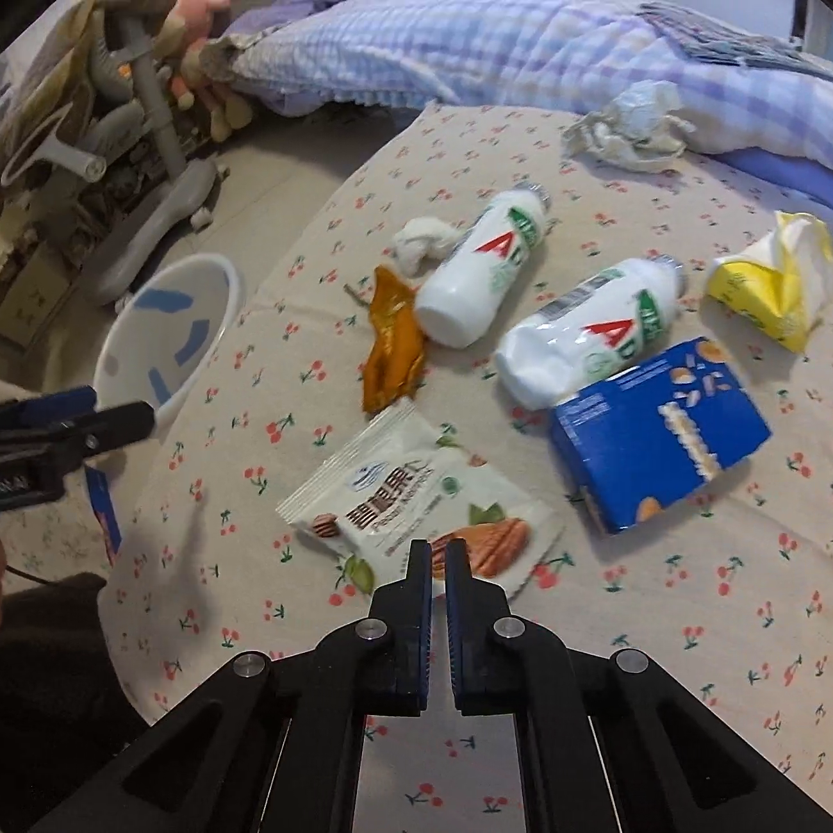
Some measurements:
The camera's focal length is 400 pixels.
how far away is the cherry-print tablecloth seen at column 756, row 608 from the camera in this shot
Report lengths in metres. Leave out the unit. 0.128
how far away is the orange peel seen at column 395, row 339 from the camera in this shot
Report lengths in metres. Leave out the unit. 0.185
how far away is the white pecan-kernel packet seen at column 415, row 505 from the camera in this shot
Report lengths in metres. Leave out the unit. 0.156
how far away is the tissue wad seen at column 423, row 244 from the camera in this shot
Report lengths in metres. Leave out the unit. 0.201
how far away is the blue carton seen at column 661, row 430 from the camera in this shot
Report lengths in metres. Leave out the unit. 0.138
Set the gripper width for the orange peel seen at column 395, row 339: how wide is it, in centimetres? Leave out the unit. 2.5
